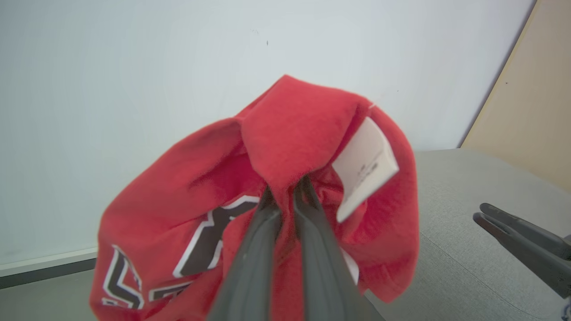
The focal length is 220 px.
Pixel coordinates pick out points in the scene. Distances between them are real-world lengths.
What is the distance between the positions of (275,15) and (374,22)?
298 millimetres

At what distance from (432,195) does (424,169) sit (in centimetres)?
16.6

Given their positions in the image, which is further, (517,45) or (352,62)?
(517,45)

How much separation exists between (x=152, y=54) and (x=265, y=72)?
234mm

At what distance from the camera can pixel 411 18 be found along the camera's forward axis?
2.051ft

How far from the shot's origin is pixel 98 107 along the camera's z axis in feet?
1.268

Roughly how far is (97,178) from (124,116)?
150mm

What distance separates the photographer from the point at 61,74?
1.107 ft

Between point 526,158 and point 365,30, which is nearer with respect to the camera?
point 365,30

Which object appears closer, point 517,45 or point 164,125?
point 164,125

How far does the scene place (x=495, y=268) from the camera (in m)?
0.361

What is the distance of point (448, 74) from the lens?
0.841 m

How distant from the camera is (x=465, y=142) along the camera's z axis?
1.122 m

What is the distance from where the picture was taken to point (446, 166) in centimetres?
71.9

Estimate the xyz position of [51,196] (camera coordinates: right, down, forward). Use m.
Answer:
(-0.483, 0.053, 0.413)

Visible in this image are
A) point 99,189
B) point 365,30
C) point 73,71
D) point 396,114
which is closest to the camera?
point 73,71

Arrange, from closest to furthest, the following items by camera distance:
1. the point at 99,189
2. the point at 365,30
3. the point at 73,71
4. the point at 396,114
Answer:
the point at 73,71, the point at 99,189, the point at 365,30, the point at 396,114

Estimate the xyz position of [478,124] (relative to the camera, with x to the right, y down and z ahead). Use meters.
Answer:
(0.969, -0.235, 1.053)

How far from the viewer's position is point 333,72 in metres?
0.600

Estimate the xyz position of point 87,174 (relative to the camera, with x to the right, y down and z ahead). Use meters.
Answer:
(-0.412, 0.008, 0.429)

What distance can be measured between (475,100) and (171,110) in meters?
1.391

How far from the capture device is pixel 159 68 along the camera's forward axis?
0.404 metres

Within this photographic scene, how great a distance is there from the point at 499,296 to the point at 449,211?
17.8 cm
